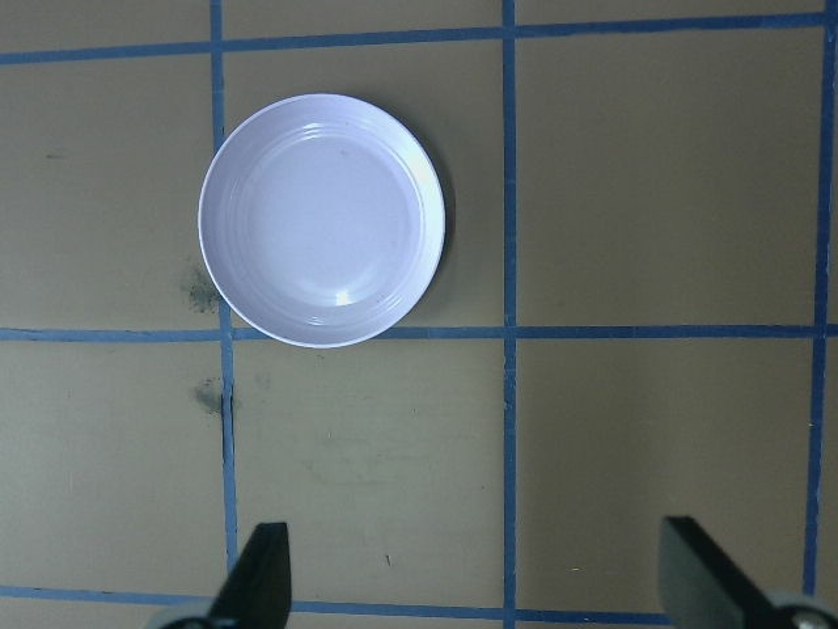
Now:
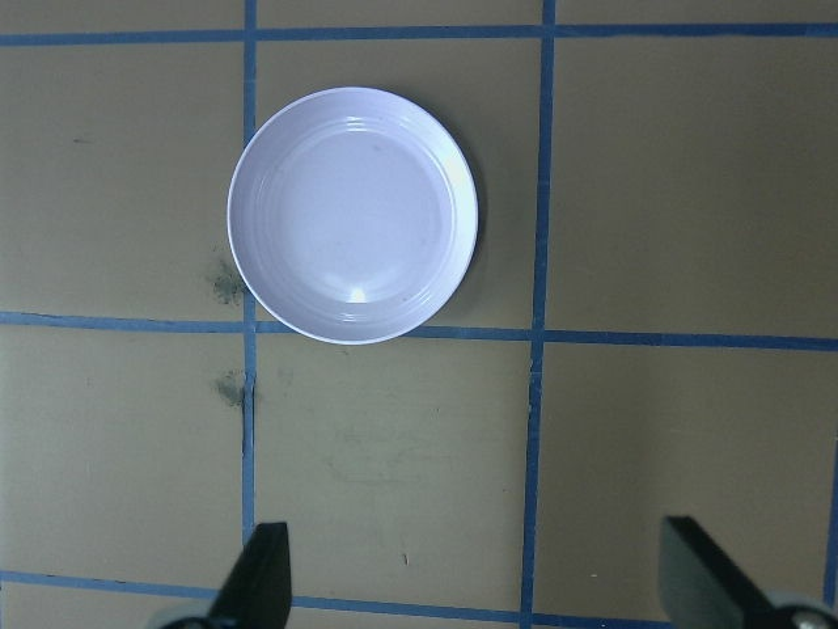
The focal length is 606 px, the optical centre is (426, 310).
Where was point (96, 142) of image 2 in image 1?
[68, 157]
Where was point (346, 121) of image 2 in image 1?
[312, 127]
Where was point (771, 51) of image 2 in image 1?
[729, 43]
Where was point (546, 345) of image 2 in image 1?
[519, 342]
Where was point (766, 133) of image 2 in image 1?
[727, 124]
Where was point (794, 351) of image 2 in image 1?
[764, 339]
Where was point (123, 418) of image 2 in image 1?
[104, 429]
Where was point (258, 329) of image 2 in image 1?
[234, 336]
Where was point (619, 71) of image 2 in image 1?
[580, 68]
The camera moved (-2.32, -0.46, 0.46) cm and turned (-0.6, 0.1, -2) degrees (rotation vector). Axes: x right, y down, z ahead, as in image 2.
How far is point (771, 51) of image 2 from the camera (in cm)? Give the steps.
Same point in image 1: (729, 43)
Lens distortion: small
Without the rotation = (729, 43) rotated by (0.6, -0.1, 2) degrees = (738, 46)
Parallax in x = 738 - 771 = -33 px
Pixels from centre = 738 - 426 = 312 px
Depth = (focal length * move right - pixels from centre * move ahead) / parallax = (606 * (-2.32) - 312 * 0.46) / (-33) = (-1405.92 - 143.52) / (-33) = -1549.44 / (-33) = 47.0 cm
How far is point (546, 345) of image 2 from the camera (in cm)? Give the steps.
Same point in image 1: (519, 342)
Lens distortion: small
Without the rotation = (519, 342) rotated by (0.6, -0.1, 2) degrees = (517, 339)
Parallax in x = 517 - 546 = -29 px
Pixels from centre = 517 - 426 = 91 px
Depth = (focal length * move right - pixels from centre * move ahead) / parallax = (606 * (-2.32) - 91 * 0.46) / (-29) = (-1405.92 - 41.86) / (-29) = -1447.78 / (-29) = 49.9 cm
